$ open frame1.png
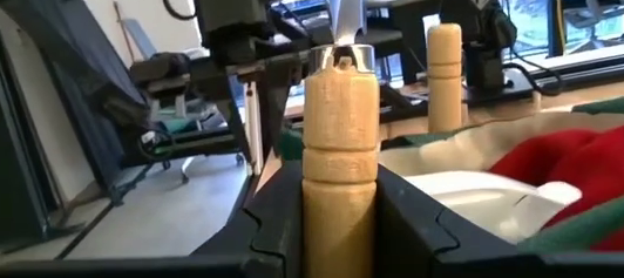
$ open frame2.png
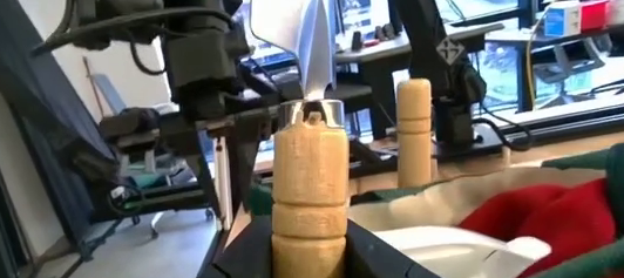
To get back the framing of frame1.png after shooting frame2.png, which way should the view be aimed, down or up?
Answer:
down
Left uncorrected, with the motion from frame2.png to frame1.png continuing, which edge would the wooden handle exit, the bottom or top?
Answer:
top
